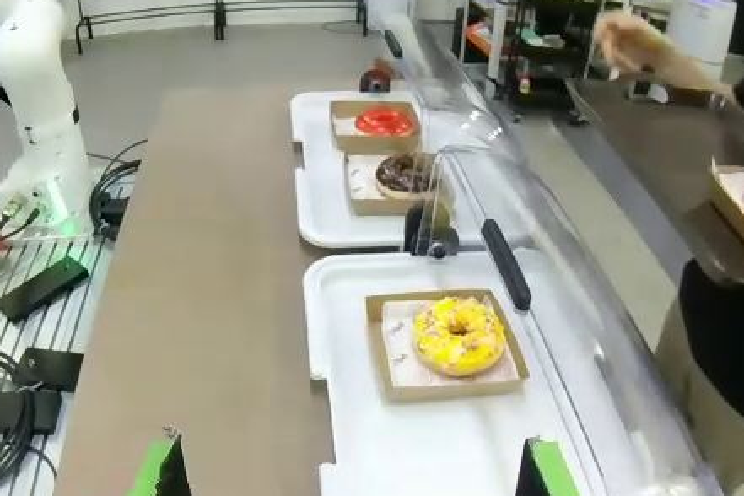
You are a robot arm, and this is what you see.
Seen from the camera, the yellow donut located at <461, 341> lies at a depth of 58.7 cm.
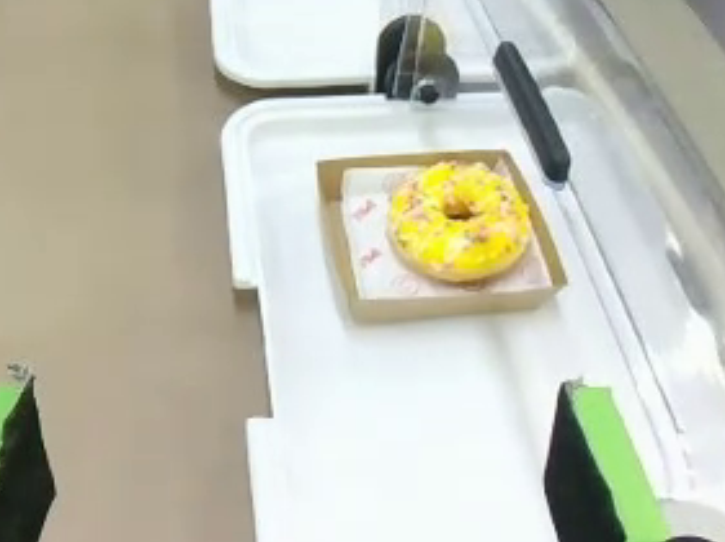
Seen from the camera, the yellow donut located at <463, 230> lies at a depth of 59.3 cm.
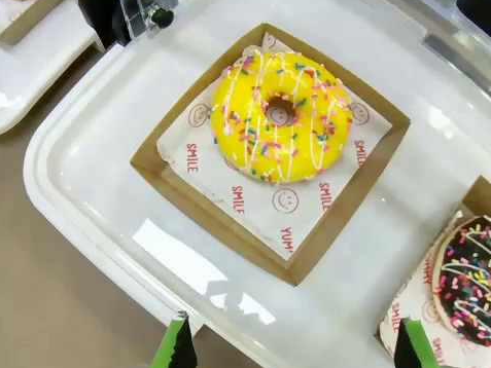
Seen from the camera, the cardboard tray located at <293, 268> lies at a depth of 23.4 cm.
